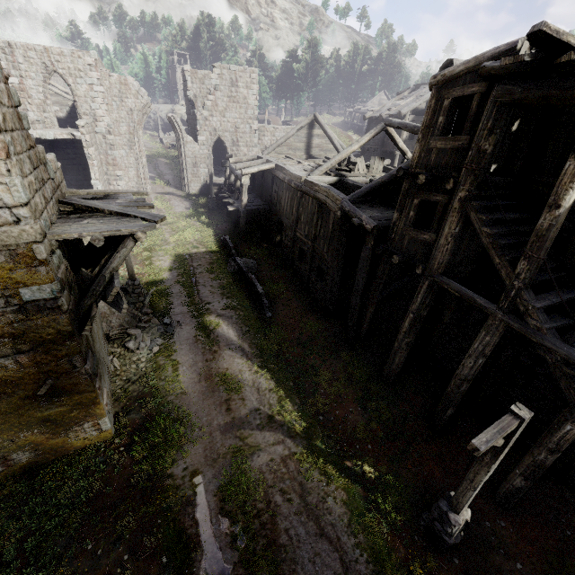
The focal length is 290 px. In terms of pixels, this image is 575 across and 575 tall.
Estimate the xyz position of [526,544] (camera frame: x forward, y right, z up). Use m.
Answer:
(7.53, 6.25, -6.74)

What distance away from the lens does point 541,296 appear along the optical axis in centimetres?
730

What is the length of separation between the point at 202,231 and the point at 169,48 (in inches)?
2579

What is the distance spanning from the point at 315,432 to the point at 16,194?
9980 mm

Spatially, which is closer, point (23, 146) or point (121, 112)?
point (23, 146)

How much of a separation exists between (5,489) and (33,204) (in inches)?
299

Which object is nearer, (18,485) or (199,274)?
(18,485)

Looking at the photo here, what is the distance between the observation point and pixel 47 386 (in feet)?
23.7

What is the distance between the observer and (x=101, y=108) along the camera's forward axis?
76.4 ft

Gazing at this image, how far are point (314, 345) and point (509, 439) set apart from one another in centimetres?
835

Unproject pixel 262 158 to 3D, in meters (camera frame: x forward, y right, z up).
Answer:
(22.31, -1.92, 10.01)

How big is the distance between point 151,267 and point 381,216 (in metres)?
13.4

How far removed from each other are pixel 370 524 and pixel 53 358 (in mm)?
9132

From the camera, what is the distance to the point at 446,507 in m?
7.08

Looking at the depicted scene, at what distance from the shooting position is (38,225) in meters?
5.79

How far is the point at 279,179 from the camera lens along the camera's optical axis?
19469 millimetres

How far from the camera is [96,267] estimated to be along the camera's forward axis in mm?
8234

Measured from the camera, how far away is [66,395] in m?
7.68

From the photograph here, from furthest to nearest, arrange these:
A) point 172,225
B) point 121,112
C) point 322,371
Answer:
point 121,112 > point 172,225 > point 322,371

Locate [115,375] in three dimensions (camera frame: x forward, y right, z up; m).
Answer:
(11.02, -6.59, -3.39)

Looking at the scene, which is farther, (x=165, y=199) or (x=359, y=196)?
(x=165, y=199)

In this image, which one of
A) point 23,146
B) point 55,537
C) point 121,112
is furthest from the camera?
point 121,112

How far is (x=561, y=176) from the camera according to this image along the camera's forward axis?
20.1 feet
